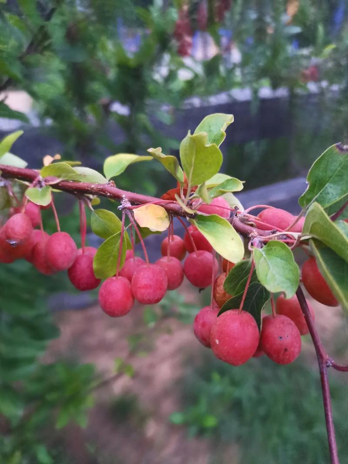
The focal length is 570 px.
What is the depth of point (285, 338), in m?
0.218
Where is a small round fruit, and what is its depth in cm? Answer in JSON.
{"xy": [235, 337], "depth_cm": 21.3}
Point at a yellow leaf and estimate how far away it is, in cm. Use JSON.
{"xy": [152, 217], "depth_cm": 22.8}
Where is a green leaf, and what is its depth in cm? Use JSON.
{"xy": [277, 268], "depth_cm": 19.8}
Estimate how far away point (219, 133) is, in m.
0.243
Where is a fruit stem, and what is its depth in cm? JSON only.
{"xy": [120, 242], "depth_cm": 23.9}
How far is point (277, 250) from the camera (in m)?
0.202
